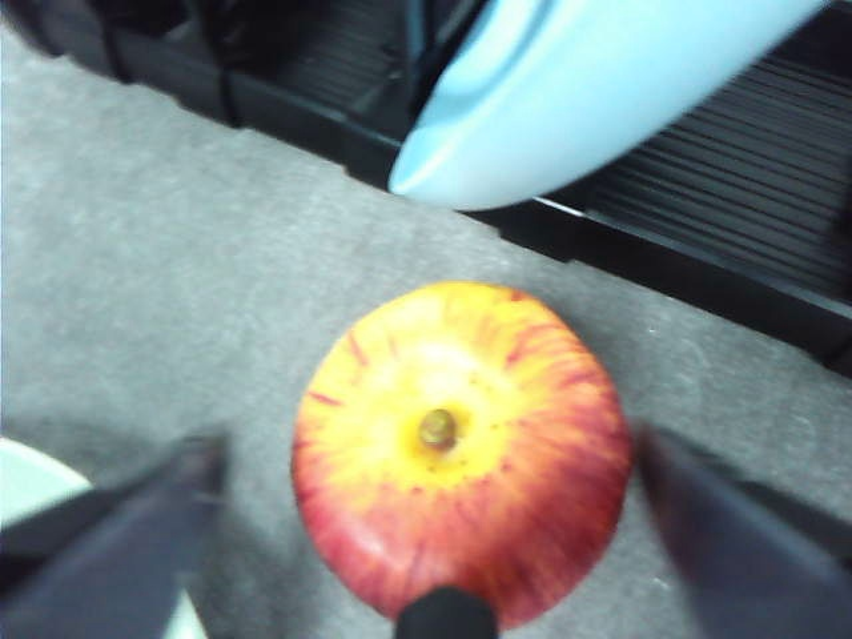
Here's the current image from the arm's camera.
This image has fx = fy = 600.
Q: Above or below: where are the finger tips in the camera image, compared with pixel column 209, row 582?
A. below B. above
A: B. above
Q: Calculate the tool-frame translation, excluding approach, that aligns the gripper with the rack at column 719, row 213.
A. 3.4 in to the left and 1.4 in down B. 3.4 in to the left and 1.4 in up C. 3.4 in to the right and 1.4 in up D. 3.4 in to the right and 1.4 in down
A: C. 3.4 in to the right and 1.4 in up
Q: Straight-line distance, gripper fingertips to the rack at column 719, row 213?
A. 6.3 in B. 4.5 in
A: B. 4.5 in
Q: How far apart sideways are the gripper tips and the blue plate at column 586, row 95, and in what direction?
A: 0.7 in to the right
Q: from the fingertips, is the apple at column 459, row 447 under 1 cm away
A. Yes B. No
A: B. No
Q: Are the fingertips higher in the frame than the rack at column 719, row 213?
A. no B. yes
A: A. no
